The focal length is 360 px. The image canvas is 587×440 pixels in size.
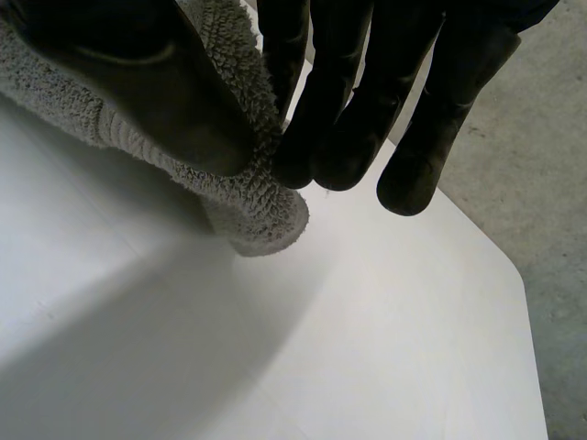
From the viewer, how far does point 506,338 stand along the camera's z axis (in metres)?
0.423

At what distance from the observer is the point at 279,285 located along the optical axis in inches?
9.87

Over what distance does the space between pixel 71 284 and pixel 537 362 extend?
2.622 feet

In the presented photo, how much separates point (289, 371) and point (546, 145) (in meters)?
0.558

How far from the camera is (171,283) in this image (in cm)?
20.1

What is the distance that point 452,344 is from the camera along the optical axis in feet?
1.112

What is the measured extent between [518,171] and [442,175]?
116mm

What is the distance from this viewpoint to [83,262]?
18.0 centimetres

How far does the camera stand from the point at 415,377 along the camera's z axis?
277mm

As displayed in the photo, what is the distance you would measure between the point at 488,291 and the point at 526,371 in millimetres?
105

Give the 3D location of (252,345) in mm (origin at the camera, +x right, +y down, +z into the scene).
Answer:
(-22, 74, 208)

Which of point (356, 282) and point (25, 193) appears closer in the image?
point (25, 193)

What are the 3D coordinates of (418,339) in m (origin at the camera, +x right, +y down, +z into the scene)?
(0.110, 0.105, 0.309)

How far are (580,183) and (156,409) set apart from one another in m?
0.651

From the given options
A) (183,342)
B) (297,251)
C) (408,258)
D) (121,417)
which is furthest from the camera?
(408,258)

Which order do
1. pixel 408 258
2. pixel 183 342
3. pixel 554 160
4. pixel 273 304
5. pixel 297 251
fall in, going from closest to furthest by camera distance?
pixel 183 342 → pixel 273 304 → pixel 297 251 → pixel 408 258 → pixel 554 160

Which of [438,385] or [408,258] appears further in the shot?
[408,258]

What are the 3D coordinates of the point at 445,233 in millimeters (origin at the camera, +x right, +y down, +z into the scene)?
(221, 23, 513)

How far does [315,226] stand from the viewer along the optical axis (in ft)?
1.056

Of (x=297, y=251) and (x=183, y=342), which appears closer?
(x=183, y=342)

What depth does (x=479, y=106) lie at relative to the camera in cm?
57.3

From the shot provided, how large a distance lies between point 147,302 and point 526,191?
2.015 feet

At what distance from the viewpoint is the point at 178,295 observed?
20.0 cm
